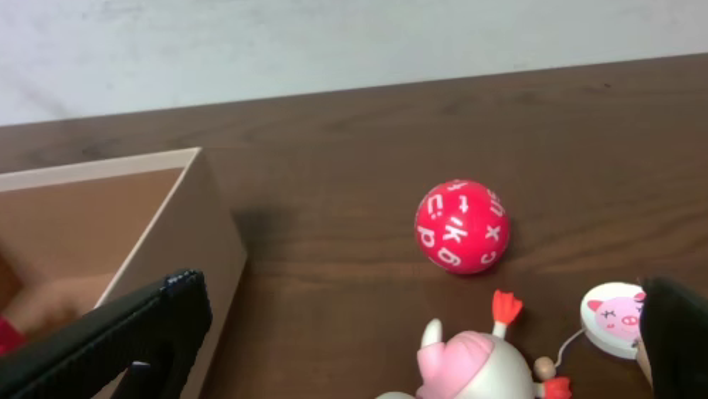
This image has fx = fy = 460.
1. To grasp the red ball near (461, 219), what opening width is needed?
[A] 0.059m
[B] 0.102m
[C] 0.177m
A
